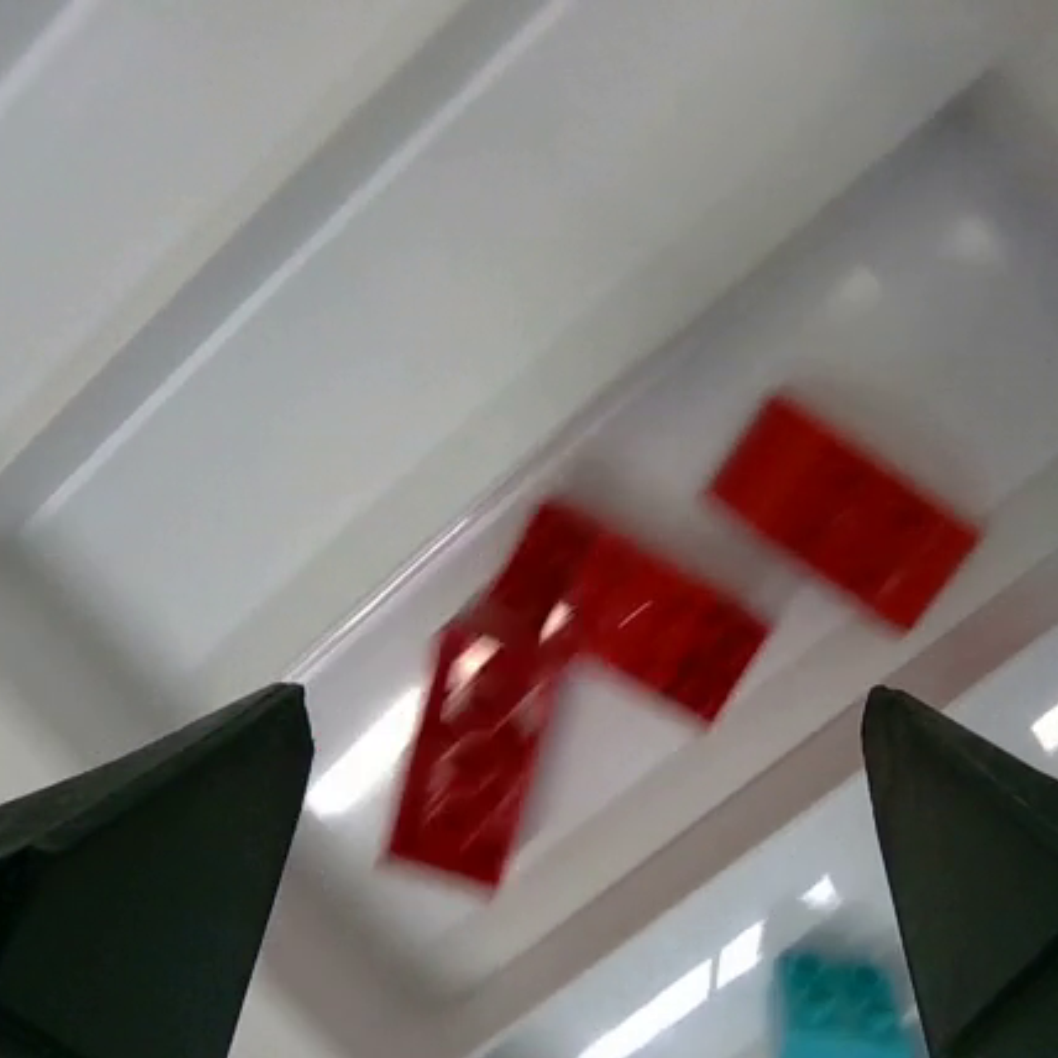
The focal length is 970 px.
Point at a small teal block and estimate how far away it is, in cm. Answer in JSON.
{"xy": [841, 1049], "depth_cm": 24.0}
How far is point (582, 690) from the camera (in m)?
0.26
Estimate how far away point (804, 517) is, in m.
0.22
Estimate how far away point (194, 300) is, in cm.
24.1
